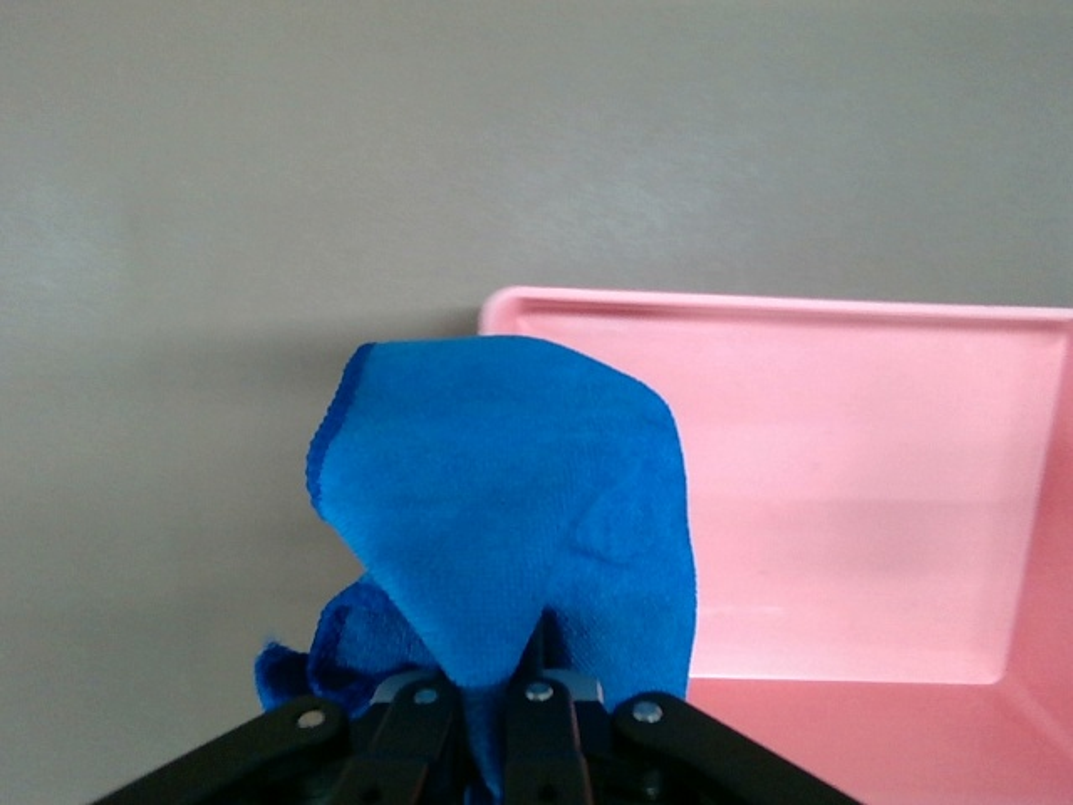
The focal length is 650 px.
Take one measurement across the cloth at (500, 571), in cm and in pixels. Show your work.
True size ≈ 9.6 cm
Edge pixels: (335, 531), (697, 619)
Size in pixels = √((697 - 335)² + (619 - 531)²) = 373 px
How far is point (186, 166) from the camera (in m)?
0.33
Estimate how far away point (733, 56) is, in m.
0.32
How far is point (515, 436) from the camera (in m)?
0.16
